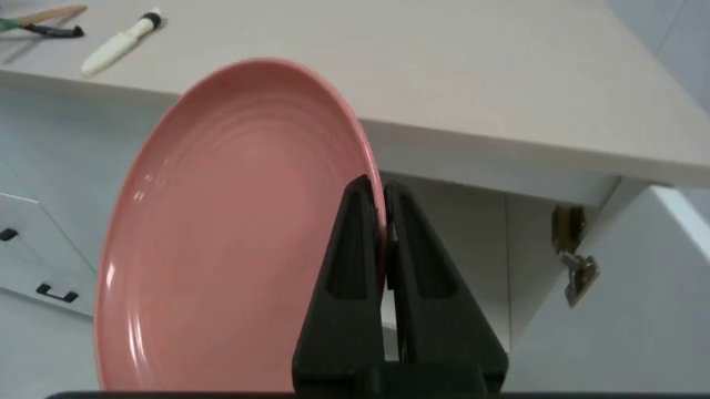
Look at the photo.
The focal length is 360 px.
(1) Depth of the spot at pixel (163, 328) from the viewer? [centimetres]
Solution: about 17.3 centimetres
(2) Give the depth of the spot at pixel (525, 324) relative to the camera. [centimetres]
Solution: about 49.4 centimetres
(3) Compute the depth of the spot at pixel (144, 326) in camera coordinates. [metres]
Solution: about 0.177 metres
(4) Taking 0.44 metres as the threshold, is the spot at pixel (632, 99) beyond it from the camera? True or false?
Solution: false
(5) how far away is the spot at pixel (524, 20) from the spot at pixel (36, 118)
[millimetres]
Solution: about 663 millimetres
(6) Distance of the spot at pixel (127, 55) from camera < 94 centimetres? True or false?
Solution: true
